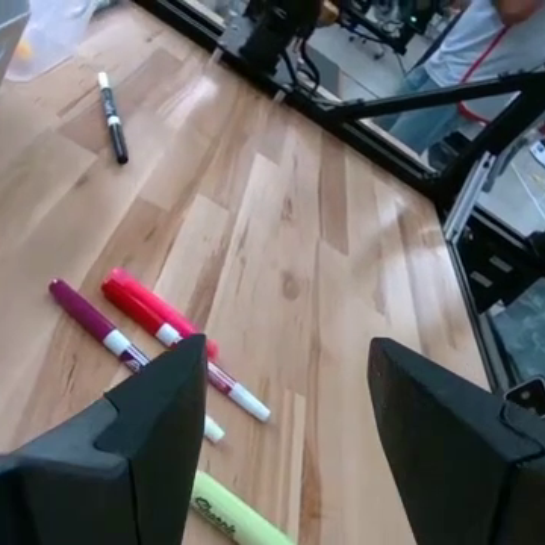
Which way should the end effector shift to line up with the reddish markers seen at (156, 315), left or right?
Left
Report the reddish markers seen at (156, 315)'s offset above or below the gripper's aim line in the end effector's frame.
3.2 inches down
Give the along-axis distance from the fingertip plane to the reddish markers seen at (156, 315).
8.0 inches
